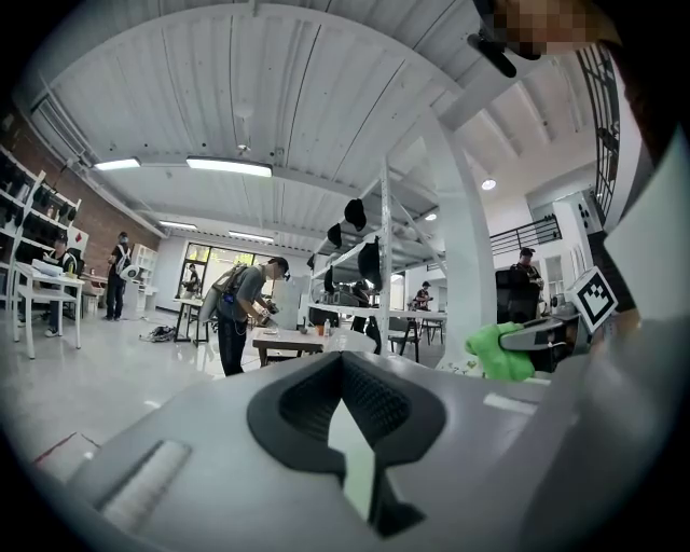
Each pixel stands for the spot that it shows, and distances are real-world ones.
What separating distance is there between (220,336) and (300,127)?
250.3 centimetres

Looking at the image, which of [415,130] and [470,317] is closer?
[470,317]

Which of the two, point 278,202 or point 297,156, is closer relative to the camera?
point 297,156

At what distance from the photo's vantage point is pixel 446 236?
0.927m

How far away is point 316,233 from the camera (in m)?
4.293

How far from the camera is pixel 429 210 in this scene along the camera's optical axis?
1.252m

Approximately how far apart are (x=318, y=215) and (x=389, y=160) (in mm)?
2091

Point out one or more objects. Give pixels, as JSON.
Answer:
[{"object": "cloth", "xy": [493, 353]}]

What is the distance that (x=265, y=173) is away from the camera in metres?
1.785

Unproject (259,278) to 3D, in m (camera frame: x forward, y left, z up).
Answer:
(1.531, 0.811, -0.056)

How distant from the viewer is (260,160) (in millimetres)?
1963

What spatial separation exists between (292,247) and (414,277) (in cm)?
499.1

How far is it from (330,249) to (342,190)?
3.260 ft

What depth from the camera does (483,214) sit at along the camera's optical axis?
2.830 ft

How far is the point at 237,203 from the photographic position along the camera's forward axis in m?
3.050

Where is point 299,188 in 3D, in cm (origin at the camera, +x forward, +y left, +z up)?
(263.6, 72.4, 150.4)

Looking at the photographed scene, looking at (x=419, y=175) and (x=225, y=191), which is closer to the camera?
(x=419, y=175)

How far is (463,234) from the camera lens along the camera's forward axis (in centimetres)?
82.0
